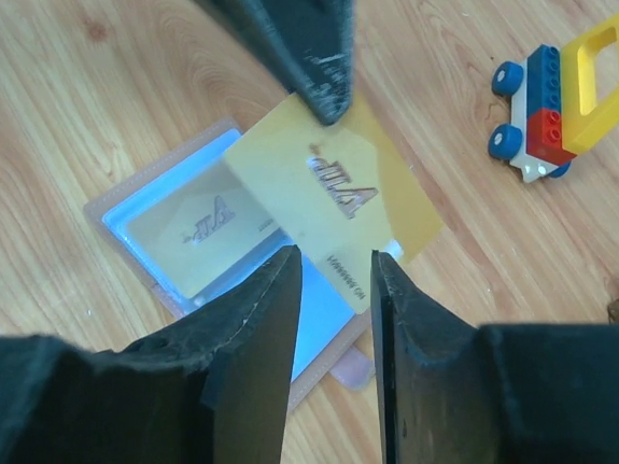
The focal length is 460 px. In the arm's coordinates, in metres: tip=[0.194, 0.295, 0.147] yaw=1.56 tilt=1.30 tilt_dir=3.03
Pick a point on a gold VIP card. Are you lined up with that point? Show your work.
Gold VIP card: at (327, 176)
Spot straight below the gripper: (316, 275)
Gap right in the image ≈ -0.002 m
Gap up in the image ≈ 0.032 m
Image right, in the arm's axes = (cos(yaw), sin(yaw)) = (cos(1.56), sin(1.56)) = (0.011, 1.000)
Image up, in the arm's axes = (-sin(yaw), cos(yaw)) = (-1.000, 0.011)
Move = gap right * image right + gap up * image up = -0.002 * (0.011, 1.000) + 0.032 * (-1.000, 0.011) = (-0.032, -0.002) m
New position = tip + move = (0.194, 0.295) + (-0.032, -0.002) = (0.162, 0.293) m
Length of the move = sqrt((-0.032)^2 + (-0.002)^2) = 0.032 m
Lined up (within 0.02 m)? 0.032 >= 0.02, so no
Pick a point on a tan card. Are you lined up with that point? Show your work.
Tan card: at (200, 229)
Spot straight below the gripper: (316, 275)
Gap right in the image ≈ -0.044 m
Gap up in the image ≈ 0.048 m
Image right, in the arm's axes = (cos(yaw), sin(yaw)) = (cos(1.56), sin(1.56)) = (0.011, 1.000)
Image up, in the arm's axes = (-sin(yaw), cos(yaw)) = (-1.000, 0.011)
Move = gap right * image right + gap up * image up = -0.044 * (0.011, 1.000) + 0.048 * (-1.000, 0.011) = (-0.048, -0.043) m
New position = tip + move = (0.194, 0.295) + (-0.048, -0.043) = (0.146, 0.252) m
Length of the move = sqrt((-0.048)^2 + (-0.043)^2) = 0.064 m
Lined up (within 0.02 m)? 0.064 >= 0.02, so no
